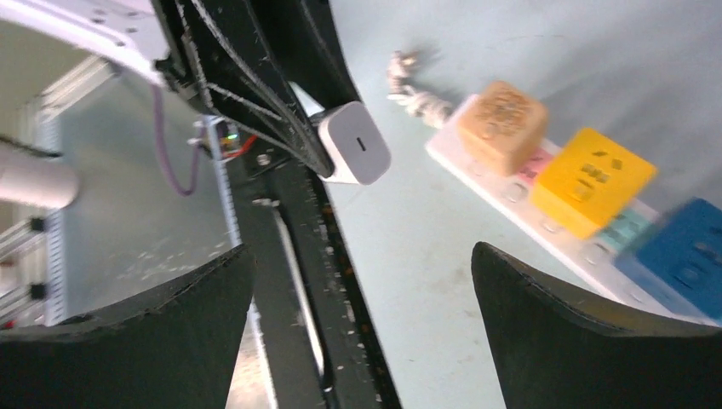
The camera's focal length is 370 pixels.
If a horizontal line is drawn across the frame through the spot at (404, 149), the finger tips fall below it.
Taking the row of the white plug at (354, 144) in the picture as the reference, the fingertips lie below it.
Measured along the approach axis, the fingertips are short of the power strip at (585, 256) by 3 inches.
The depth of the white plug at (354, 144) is 7 inches.
